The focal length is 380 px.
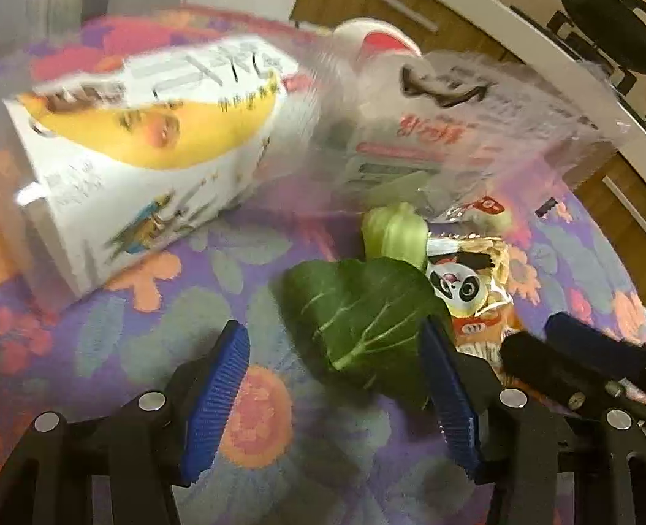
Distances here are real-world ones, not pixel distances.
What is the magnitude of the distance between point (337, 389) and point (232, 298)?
0.053 meters

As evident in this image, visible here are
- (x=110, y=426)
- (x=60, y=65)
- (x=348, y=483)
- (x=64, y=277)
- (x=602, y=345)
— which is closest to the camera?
(x=110, y=426)

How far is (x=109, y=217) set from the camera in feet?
0.301

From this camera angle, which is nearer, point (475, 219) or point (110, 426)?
point (110, 426)

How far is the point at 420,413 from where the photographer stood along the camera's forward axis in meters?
0.142

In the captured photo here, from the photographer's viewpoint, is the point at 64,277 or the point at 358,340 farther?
the point at 358,340

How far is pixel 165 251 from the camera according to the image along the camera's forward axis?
14.2 cm

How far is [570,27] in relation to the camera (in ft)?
1.789

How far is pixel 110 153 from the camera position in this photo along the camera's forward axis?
86mm

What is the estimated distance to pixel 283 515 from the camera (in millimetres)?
104

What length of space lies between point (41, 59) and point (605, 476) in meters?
0.327

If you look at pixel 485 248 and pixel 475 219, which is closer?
pixel 485 248

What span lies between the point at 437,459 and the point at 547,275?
16.2 centimetres

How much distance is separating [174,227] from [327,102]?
7.2 cm

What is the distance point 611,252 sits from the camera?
29.5cm

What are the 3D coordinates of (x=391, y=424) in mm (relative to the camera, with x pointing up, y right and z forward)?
(-63, 26, 135)

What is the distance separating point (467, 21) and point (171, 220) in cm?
53.7

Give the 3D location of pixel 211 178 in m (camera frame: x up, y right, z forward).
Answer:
(0.028, -0.038, 0.121)

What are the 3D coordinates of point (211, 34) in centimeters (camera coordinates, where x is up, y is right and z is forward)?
(17.9, -9.1, 25.1)

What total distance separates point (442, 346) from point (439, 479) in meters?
0.069

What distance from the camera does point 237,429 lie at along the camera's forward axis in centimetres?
11.6

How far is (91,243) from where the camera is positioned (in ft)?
0.299

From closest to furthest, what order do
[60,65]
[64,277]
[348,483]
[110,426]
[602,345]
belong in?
[110,426]
[64,277]
[348,483]
[602,345]
[60,65]
